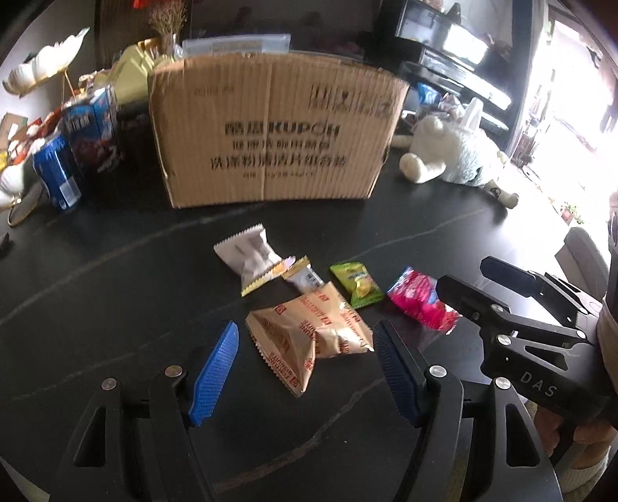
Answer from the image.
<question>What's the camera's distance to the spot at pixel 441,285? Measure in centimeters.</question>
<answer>13.6 cm</answer>
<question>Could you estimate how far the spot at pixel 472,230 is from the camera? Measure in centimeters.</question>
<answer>30.5 cm</answer>
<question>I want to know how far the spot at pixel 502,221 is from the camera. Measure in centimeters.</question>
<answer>34.8 cm</answer>
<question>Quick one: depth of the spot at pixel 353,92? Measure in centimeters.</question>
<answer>17.5 cm</answer>
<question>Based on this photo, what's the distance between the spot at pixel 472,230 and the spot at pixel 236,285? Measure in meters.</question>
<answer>0.333 m</answer>
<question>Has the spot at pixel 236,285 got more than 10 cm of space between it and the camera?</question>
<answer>Yes</answer>
